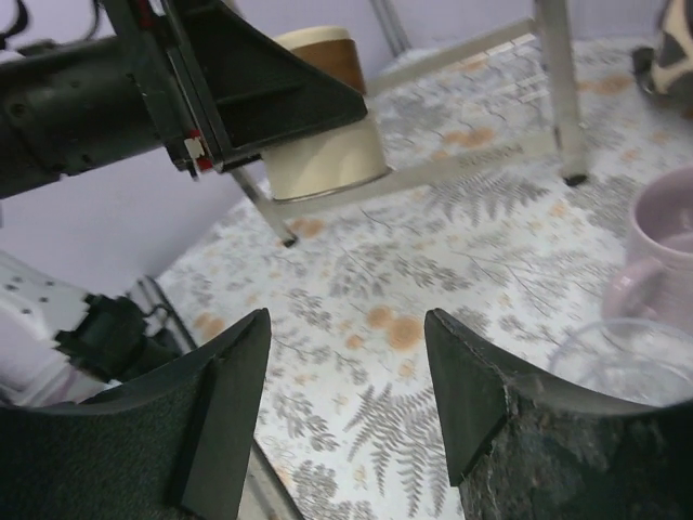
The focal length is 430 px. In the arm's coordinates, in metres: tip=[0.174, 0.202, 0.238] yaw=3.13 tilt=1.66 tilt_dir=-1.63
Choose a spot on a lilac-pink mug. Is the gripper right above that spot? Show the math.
Lilac-pink mug: pixel (653, 287)
Spot straight below the gripper: (508, 502)
Offset right in the picture ≈ 0.138 m
Offset up in the picture ≈ 0.101 m
Picture right, in the arm's axes = (cos(yaw), sin(yaw)) = (cos(3.13), sin(3.13)) = (-1.000, 0.012)
Picture up, in the arm's axes = (-sin(yaw), cos(yaw)) = (-0.012, -1.000)
Move = offset right × picture right + offset up × picture up = 0.138 × (-1.000, 0.012) + 0.101 × (-0.012, -1.000) = (-0.139, -0.099) m
Goal = tip + move = (0.174, 0.202) + (-0.139, -0.099) = (0.035, 0.103) m
Distance to move = √((-0.139)² + (-0.099)²) = 0.171 m
Lined up (within 0.02 m)? 0.171 ≥ 0.02, so no
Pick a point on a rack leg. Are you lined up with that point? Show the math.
Rack leg: pixel (552, 16)
Spot straight below the gripper: (508, 502)
Offset right in the picture ≈ 0.157 m
Offset up in the picture ≈ 0.292 m
Picture right, in the arm's axes = (cos(yaw), sin(yaw)) = (cos(3.13), sin(3.13)) = (-1.000, 0.012)
Picture up, in the arm's axes = (-sin(yaw), cos(yaw)) = (-0.012, -1.000)
Move = offset right × picture right + offset up × picture up = 0.157 × (-1.000, 0.012) + 0.292 × (-0.012, -1.000) = (-0.161, -0.290) m
Goal = tip + move = (0.174, 0.202) + (-0.161, -0.290) = (0.013, -0.088) m
Distance to move = √((-0.161)² + (-0.290)²) = 0.332 m
Lined up (within 0.02 m)? 0.332 ≥ 0.02, so no
